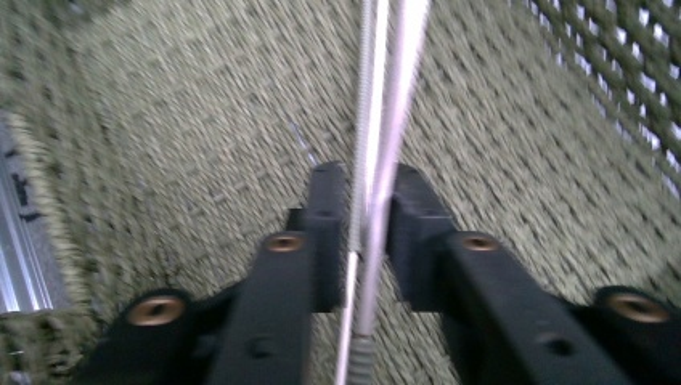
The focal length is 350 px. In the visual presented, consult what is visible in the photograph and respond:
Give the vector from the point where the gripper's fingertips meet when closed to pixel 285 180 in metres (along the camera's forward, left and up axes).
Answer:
(0.079, 0.034, 0.002)

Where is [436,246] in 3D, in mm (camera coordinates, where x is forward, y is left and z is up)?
(83, -23, -13)

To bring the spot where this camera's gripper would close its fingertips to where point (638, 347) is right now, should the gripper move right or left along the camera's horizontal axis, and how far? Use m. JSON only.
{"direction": "right", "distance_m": 0.042}

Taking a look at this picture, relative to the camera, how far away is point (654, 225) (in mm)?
176

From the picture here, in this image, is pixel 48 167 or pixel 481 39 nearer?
pixel 48 167

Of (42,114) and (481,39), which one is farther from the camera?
(481,39)

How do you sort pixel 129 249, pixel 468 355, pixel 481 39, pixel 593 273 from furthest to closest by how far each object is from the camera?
pixel 481 39 > pixel 593 273 > pixel 129 249 > pixel 468 355

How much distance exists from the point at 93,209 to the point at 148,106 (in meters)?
0.08

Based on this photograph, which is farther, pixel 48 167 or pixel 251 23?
pixel 251 23

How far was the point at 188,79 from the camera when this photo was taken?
20.2 cm

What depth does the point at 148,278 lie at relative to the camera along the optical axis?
15.6 cm

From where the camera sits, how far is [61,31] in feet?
0.68

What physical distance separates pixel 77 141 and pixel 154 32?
0.305ft

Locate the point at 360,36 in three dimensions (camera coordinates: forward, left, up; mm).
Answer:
(207, -12, 93)

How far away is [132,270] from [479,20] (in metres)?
0.23

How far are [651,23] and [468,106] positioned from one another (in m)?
0.08

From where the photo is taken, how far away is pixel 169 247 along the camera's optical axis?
17.9 centimetres

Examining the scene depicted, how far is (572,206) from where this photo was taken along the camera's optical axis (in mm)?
179

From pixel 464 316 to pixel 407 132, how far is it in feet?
0.44

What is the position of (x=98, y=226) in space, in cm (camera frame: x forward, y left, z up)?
(13.6, 9.5, -1.3)

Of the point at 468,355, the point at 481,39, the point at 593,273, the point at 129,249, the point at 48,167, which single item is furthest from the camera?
the point at 481,39

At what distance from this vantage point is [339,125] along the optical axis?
19.3cm

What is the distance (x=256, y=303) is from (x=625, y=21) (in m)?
0.21

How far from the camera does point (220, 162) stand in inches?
7.45

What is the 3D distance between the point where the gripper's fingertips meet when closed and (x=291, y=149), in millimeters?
91

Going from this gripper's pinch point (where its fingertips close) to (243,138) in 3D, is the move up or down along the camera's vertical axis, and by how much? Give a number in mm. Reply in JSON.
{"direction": "up", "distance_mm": 25}

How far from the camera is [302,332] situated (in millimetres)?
55
